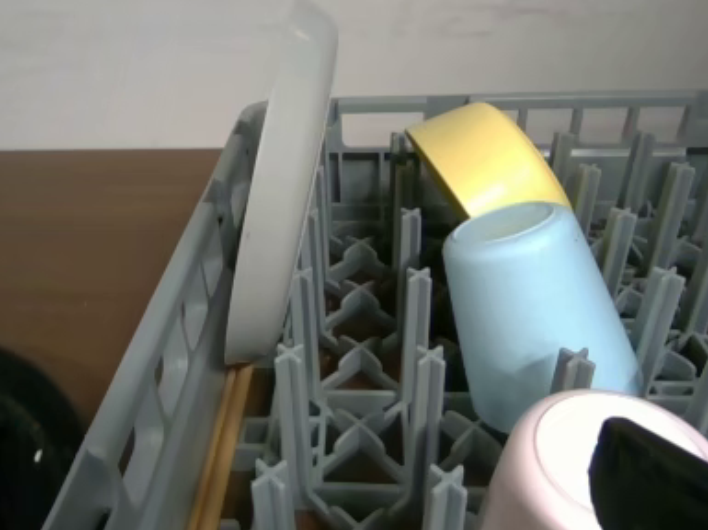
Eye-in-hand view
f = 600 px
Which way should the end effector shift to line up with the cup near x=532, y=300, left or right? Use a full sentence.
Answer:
For alignment with the cup near x=532, y=300, the direction of travel is right.
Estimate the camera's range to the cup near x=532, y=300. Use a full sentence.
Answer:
The cup near x=532, y=300 has a depth from the camera of 24.7 cm.
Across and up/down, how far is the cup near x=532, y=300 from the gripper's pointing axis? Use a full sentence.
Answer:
The alignment correction needed for the cup near x=532, y=300 in the gripper's frame is 9.4 cm right and 5.9 cm down.
